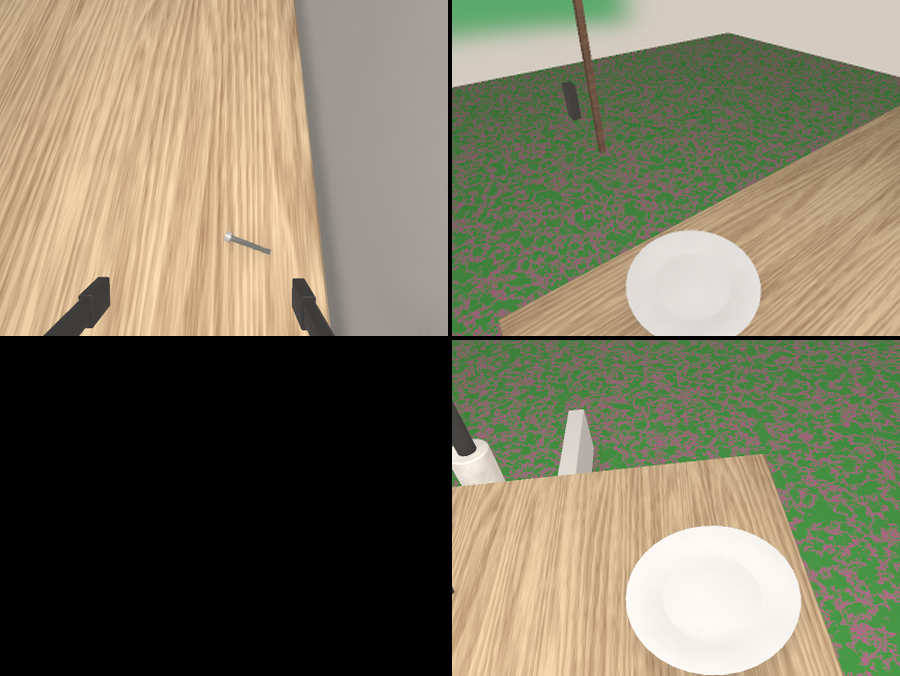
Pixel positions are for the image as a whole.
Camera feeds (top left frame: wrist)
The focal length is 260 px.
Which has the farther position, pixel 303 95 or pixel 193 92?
pixel 193 92

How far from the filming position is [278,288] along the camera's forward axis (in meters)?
0.230

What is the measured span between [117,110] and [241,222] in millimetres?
218

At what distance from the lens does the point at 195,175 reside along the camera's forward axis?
0.288 m

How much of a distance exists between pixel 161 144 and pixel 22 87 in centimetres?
25.0

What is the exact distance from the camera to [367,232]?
0.516 feet

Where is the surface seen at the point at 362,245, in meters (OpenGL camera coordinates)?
(0.087, -0.049, -0.165)

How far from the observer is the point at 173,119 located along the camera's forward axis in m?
0.326

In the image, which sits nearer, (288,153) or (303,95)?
(288,153)

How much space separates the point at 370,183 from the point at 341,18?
0.130 m

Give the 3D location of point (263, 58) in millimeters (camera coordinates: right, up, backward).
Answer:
(52, 145, -350)

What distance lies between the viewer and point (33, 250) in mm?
275

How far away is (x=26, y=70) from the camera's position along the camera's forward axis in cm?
40.2

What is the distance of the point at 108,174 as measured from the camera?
303 mm

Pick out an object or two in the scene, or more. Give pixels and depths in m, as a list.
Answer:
- bolt (244, 243): 0.244 m

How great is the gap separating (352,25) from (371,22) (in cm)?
3.3

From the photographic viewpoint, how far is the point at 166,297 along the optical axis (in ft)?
0.784

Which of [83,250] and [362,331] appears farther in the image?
[83,250]
